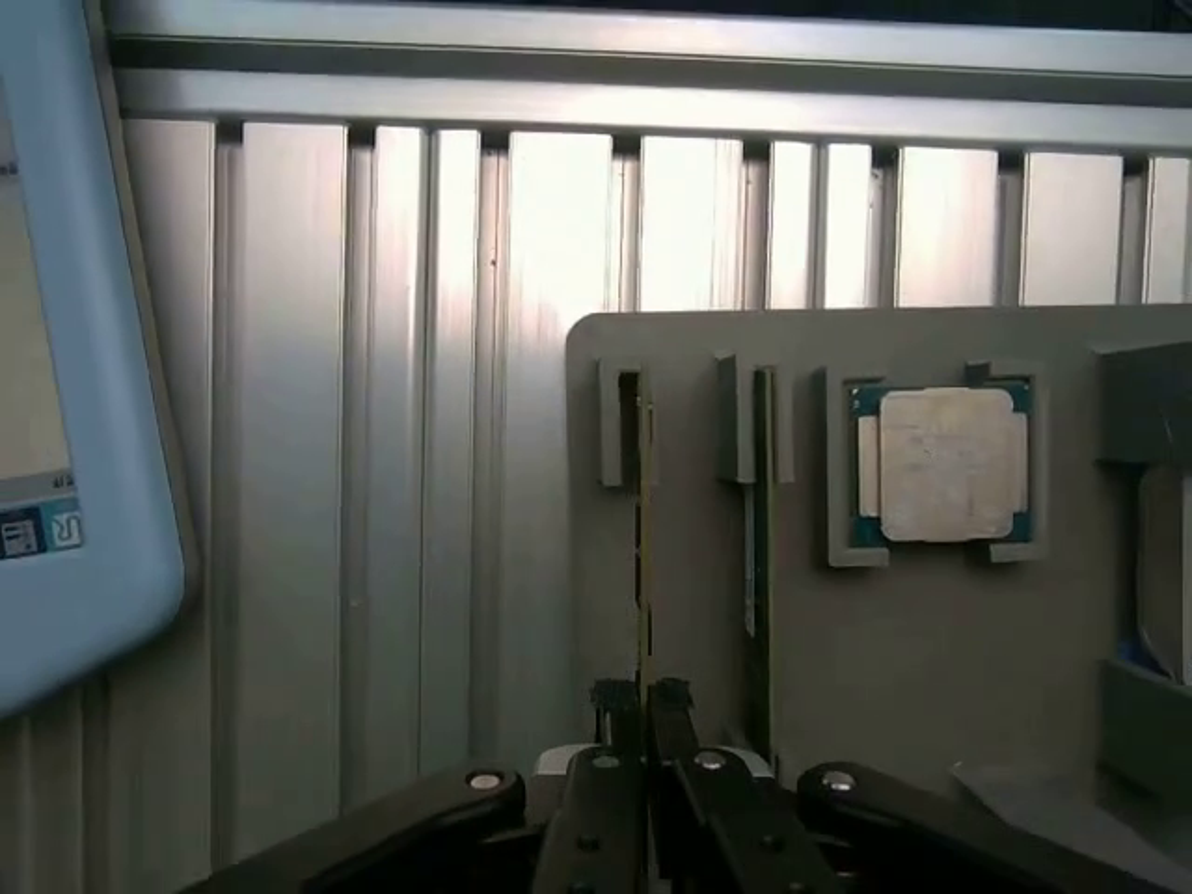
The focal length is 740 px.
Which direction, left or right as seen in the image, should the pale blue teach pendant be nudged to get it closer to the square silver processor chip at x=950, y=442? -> right
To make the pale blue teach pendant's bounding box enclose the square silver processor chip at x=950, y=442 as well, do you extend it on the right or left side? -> right
